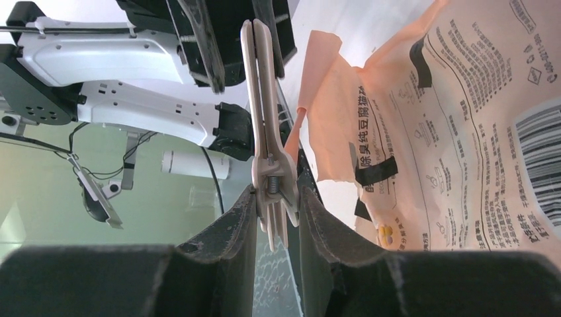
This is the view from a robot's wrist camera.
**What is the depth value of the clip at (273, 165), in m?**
0.14 meters

